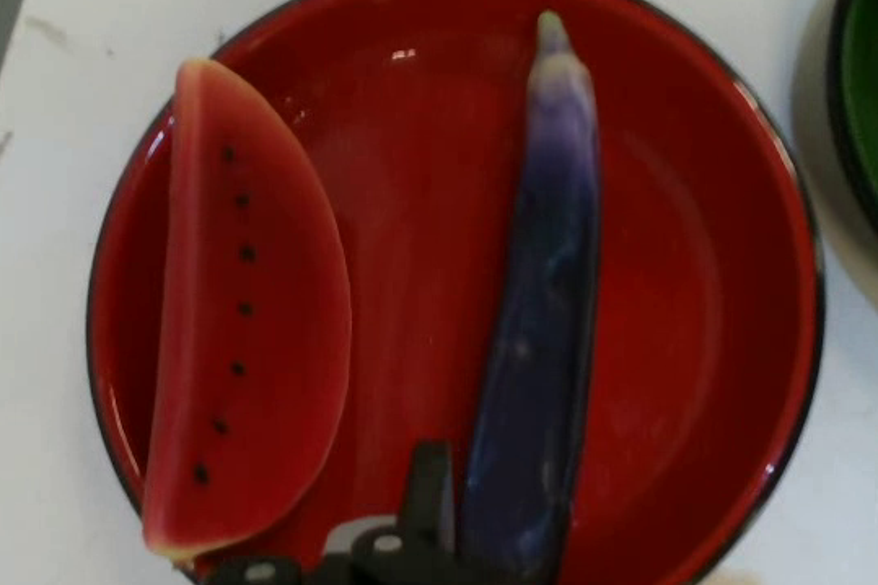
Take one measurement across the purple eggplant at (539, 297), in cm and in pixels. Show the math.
Physical span ~ 3.0 cm
Edges: (503, 292), (595, 307)
Span in the image = sqrt((595 - 503)**2 + (307 - 292)**2) = 93 px
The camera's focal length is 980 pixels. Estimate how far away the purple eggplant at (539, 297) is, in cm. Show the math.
Depth = focal length * physical span / span in the image = 980 * 3.0 / 93 = 31.6 cm
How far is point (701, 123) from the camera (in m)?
0.34
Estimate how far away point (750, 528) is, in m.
0.30
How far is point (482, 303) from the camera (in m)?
0.35
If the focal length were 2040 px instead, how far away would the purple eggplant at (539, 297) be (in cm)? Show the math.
Depth = focal length * physical span / span in the image = 2040 * 3.0 / 93 = 65.8 cm
